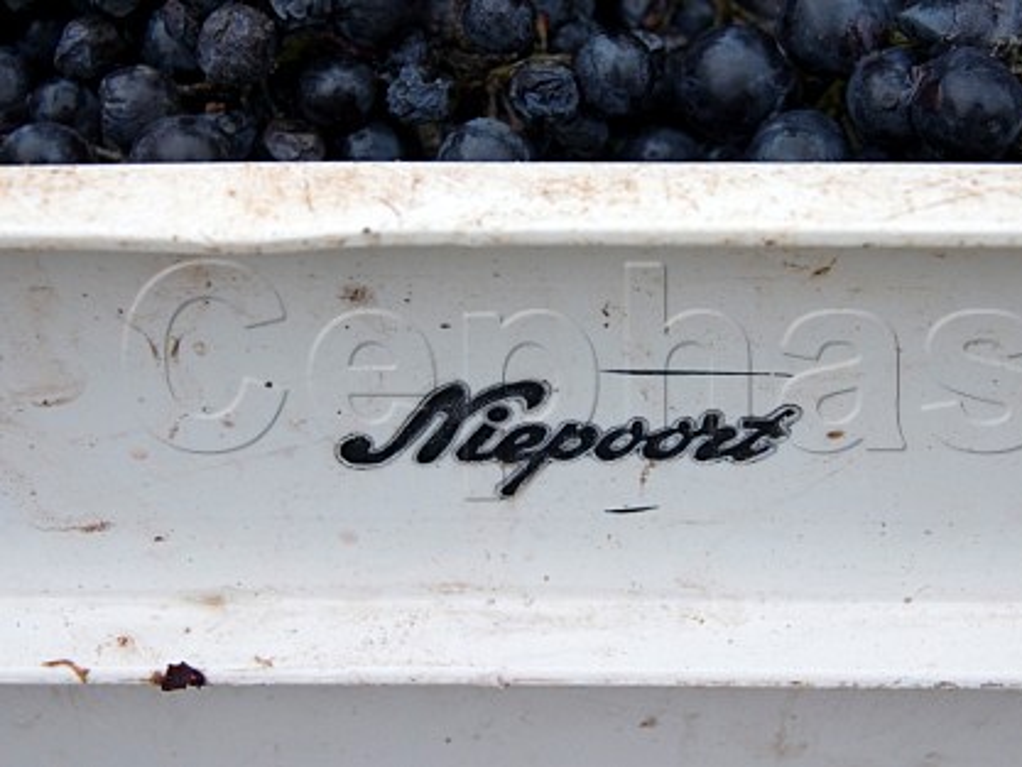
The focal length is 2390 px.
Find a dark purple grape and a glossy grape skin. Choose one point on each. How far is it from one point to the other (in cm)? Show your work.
Dark purple grape: at (731, 82), depth ≈ 33.7 cm
Glossy grape skin: at (966, 106), depth ≈ 32.0 cm
Offset in the image plane ≈ 3.1 cm
Depth offset = 33.7 - 32.0 = 1.7 cm
Total distance = √(offset in the image plane² + depth offset²) = √(3.1² + 1.7²) = 3.5 cm
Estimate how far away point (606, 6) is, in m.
0.360
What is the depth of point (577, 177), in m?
0.294
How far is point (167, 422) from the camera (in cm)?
31.1
